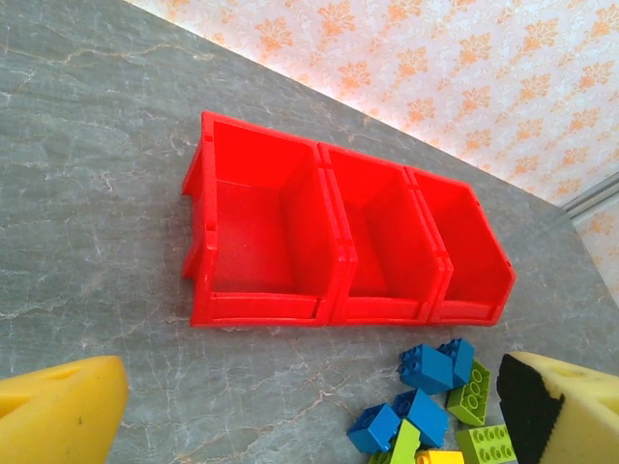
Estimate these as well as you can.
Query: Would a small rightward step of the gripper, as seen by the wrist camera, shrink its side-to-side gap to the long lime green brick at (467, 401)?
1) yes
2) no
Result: 1) yes
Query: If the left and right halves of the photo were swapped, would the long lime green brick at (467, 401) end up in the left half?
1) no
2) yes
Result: 2) yes
